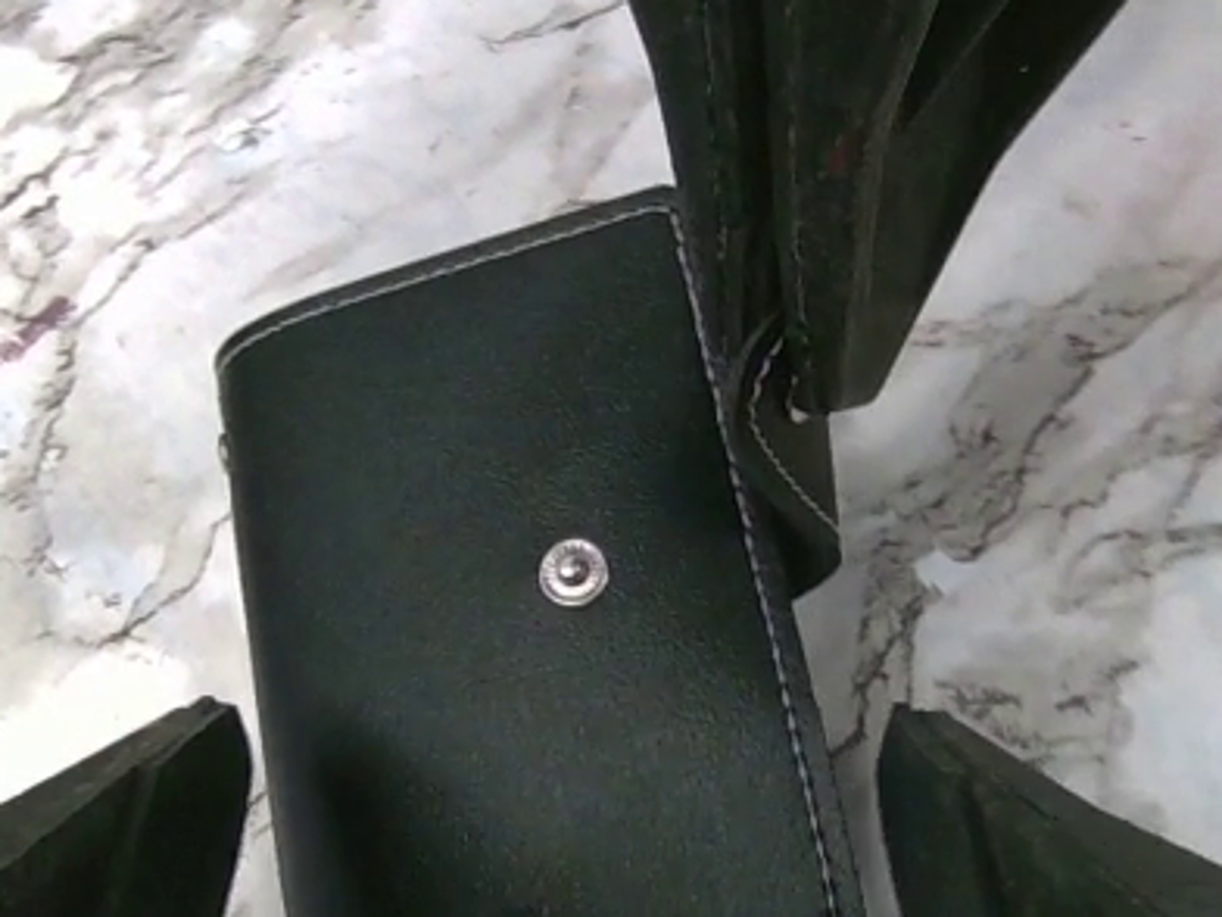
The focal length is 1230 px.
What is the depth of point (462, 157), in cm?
21.2
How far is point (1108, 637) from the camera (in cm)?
17.1
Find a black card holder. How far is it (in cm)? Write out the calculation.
Location: (553, 781)
Edges: (256, 677), (782, 572)
Span in the image = sqrt((782 - 256)**2 + (677 - 572)**2) = 536 px
Real span ~ 7.1 cm
Distance from the camera = focal length * real span / span in the image = 1230 * 7.1 / 536 = 16.3 cm
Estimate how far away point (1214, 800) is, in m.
0.16
